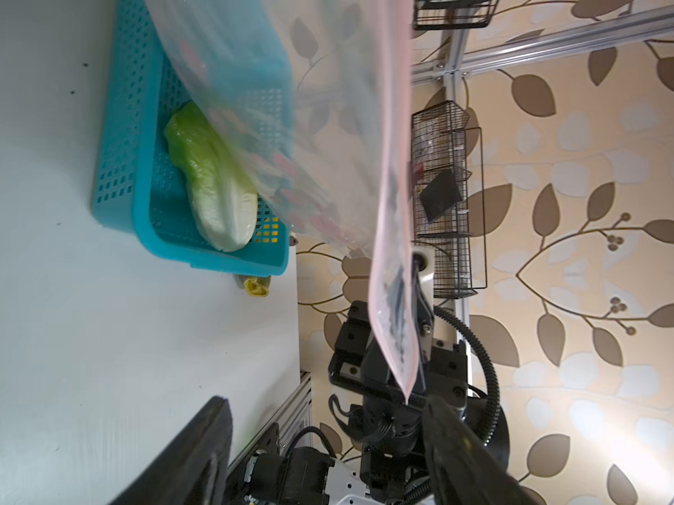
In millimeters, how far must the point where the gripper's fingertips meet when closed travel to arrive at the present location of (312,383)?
778

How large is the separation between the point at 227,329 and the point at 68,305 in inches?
9.27

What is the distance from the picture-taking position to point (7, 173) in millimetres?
209

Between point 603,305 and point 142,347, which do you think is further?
point 603,305

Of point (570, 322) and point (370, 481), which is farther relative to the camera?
point (570, 322)

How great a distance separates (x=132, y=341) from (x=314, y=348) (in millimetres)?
556

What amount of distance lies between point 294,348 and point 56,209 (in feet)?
1.820

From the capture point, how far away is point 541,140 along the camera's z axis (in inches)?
26.12

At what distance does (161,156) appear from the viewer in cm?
34.4

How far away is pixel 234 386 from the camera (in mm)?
472

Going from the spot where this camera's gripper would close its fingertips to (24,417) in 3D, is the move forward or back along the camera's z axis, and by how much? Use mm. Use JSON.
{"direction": "forward", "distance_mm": 118}

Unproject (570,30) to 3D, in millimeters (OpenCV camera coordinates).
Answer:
(494, -441, 611)

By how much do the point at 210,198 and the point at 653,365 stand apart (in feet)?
2.999

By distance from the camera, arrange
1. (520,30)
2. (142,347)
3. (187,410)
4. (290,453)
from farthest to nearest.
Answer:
(520,30)
(290,453)
(187,410)
(142,347)

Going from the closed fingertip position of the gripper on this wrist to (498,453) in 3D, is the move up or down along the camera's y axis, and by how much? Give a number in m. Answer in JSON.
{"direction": "down", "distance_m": 0.119}

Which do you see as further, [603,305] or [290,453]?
[603,305]

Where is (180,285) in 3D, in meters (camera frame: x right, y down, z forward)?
(-0.210, 0.041, 0.369)

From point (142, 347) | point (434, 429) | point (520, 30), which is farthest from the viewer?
point (520, 30)

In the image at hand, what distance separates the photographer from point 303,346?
81.5 cm

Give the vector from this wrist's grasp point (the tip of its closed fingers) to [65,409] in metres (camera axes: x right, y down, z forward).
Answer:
(-0.238, 0.080, 0.145)

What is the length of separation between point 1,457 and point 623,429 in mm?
990

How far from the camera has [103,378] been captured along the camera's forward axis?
271mm

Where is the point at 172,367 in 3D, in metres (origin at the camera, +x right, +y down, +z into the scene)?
(-0.210, 0.138, 0.351)

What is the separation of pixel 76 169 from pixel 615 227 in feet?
3.050

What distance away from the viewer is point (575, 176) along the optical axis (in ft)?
2.128

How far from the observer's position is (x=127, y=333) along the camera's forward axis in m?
0.296

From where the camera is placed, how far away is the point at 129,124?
246 millimetres
